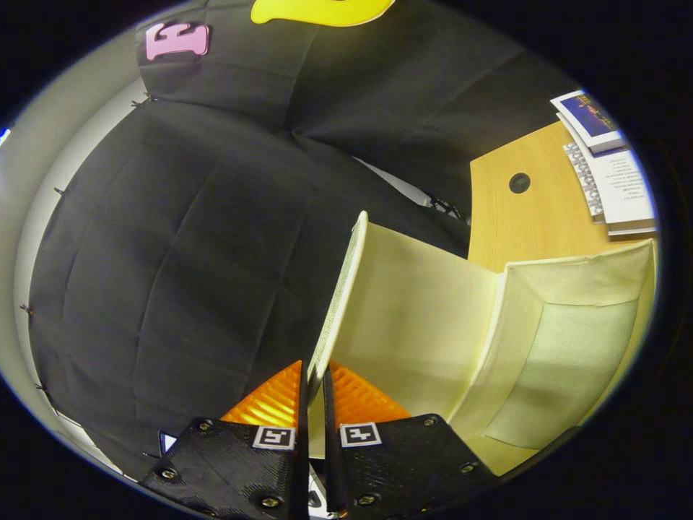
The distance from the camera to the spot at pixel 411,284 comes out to 0.185 meters.
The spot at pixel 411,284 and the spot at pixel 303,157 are 0.702 meters apart.
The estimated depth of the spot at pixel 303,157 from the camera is 0.718 meters.
